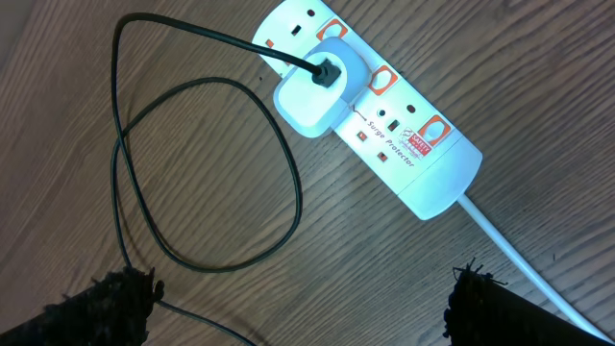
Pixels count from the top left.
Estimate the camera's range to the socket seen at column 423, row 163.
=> about 232 mm
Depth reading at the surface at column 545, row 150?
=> about 230 mm
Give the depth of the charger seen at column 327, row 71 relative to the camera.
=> about 204 mm
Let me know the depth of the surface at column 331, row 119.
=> about 222 mm
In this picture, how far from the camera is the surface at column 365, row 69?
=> about 214 mm
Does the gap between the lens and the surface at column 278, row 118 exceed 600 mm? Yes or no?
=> no
